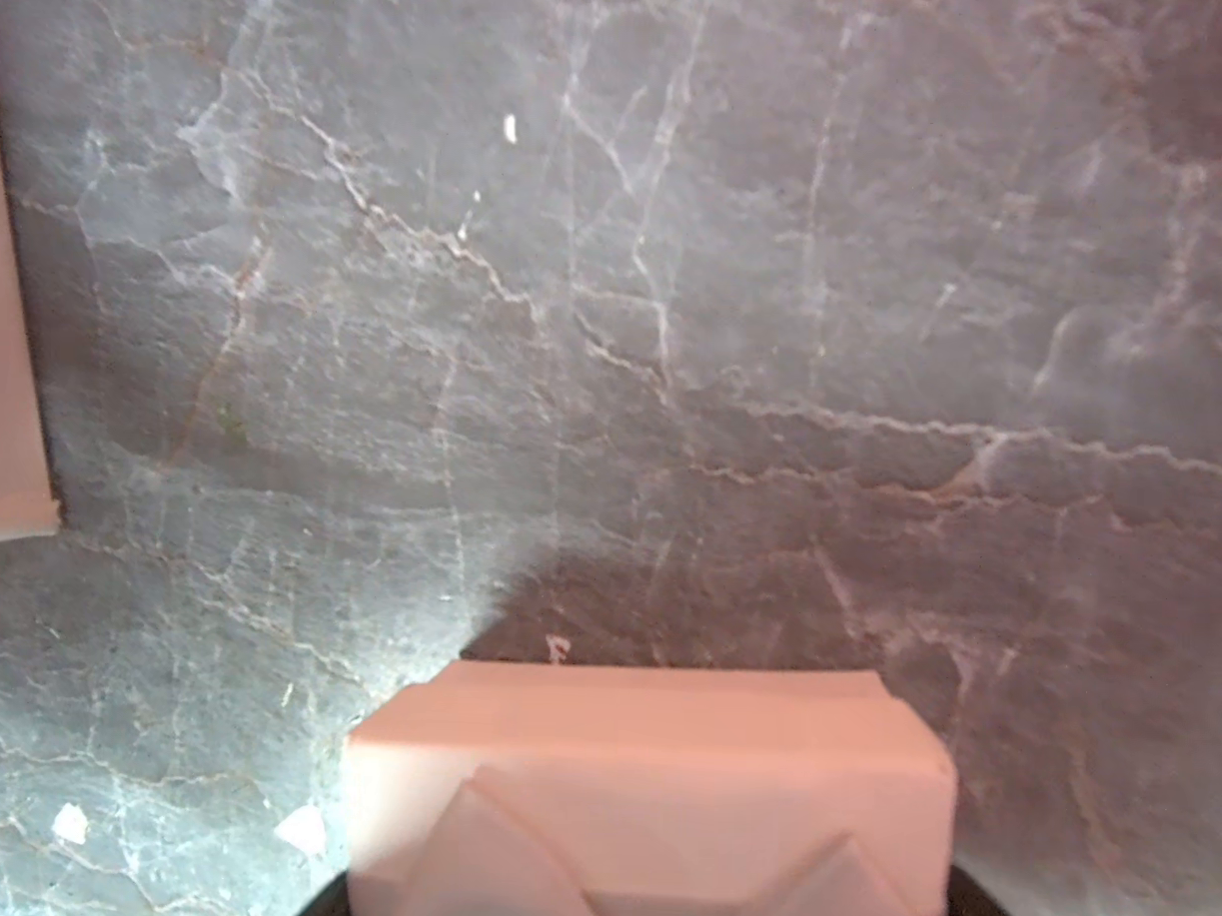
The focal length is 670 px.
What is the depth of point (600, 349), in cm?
11.0
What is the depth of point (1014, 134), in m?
0.100
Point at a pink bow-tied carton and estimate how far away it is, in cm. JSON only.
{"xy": [653, 855], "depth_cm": 7.8}
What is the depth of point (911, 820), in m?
0.077
